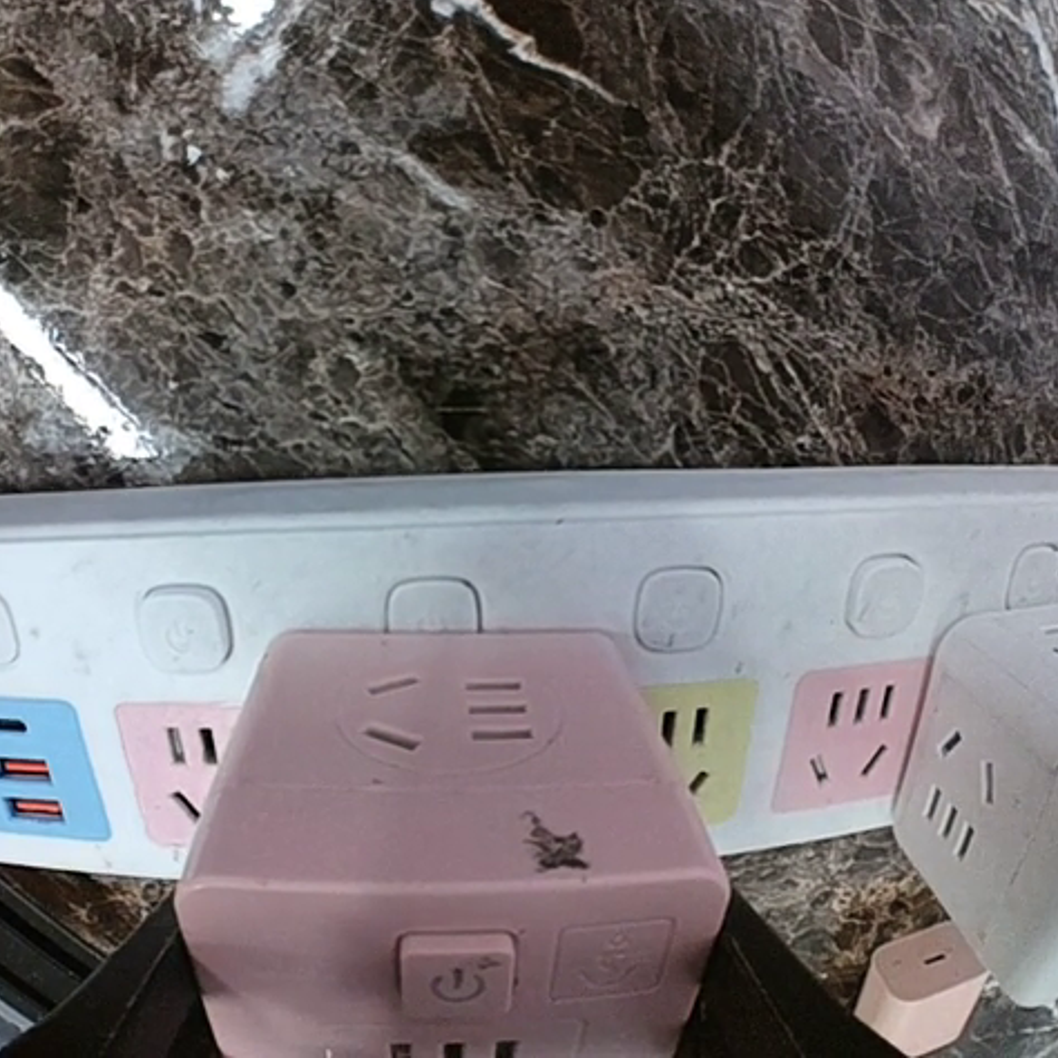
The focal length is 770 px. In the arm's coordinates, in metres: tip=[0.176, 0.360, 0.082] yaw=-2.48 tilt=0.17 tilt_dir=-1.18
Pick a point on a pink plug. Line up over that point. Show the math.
Pink plug: at (456, 858)
Where the gripper would land: (455, 912)
Offset right in the picture ≈ -0.001 m
Offset up in the picture ≈ 0.023 m
Picture right, in the arm's axes = (cos(yaw), sin(yaw)) = (cos(-2.48), sin(-2.48)) = (-0.789, -0.614)
Picture up, in the arm's axes = (-sin(yaw), cos(yaw)) = (0.614, -0.789)
Move = offset right × picture right + offset up × picture up = -0.001 × (-0.789, -0.614) + 0.023 × (0.614, -0.789) = (0.015, -0.018) m
Target = tip + move = (0.176, 0.360) + (0.015, -0.018) = (0.191, 0.342) m
Distance to move = √(0.015² + (-0.018)²) = 0.023 m
Lined up before moving (within 0.02 m)? 0.023 ≥ 0.02, so no
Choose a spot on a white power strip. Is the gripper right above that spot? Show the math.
White power strip: at (777, 606)
Where the gripper would land: (455, 912)
Offset right in the picture ≈ 0.059 m
Offset up in the picture ≈ 0.027 m
Picture right, in the arm's axes = (cos(yaw), sin(yaw)) = (cos(-2.48), sin(-2.48)) = (-0.789, -0.614)
Picture up, in the arm's axes = (-sin(yaw), cos(yaw)) = (0.614, -0.789)
Move = offset right × picture right + offset up × picture up = 0.059 × (-0.789, -0.614) + 0.027 × (0.614, -0.789) = (-0.030, -0.058) m
Target = tip + move = (0.176, 0.360) + (-0.030, -0.058) = (0.146, 0.302) m
Distance to move = √((-0.030)² + (-0.058)²) = 0.065 m
Lined up (within 0.02 m)? 0.065 ≥ 0.02, so no
